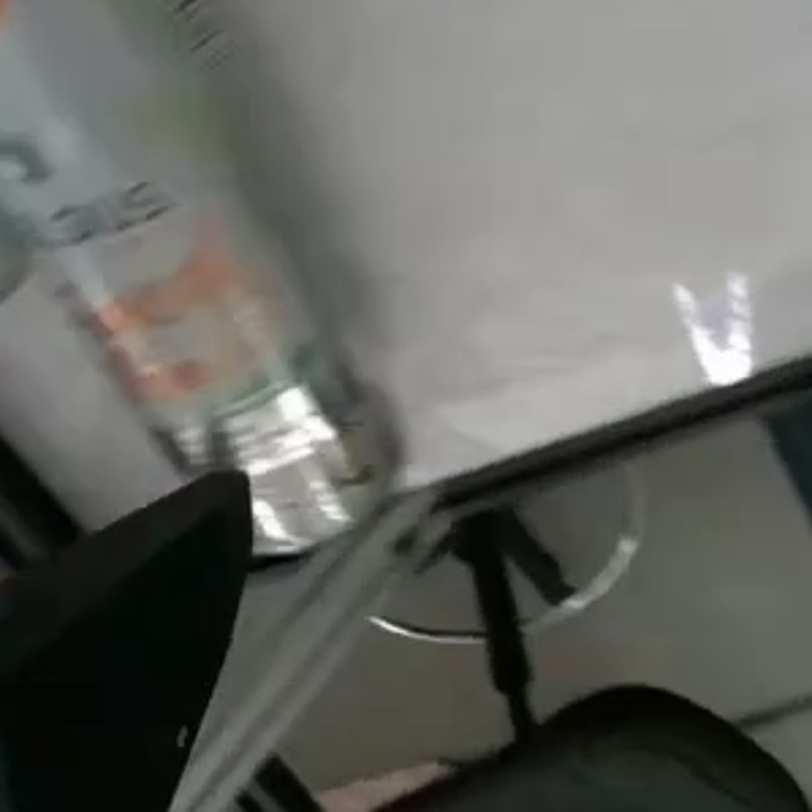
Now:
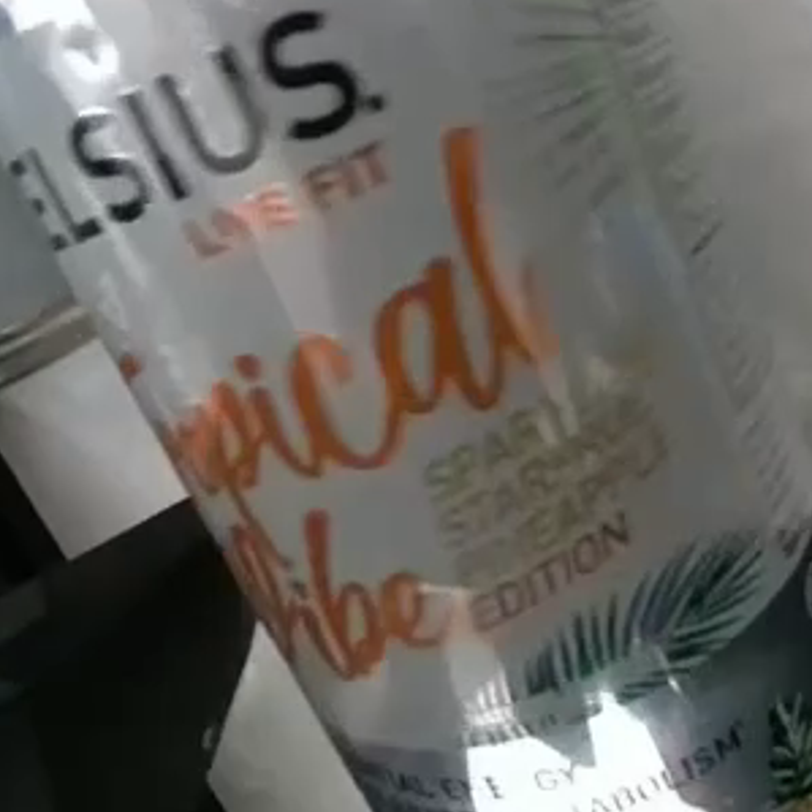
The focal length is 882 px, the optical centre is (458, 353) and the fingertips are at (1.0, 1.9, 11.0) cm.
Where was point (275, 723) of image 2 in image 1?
[110, 437]
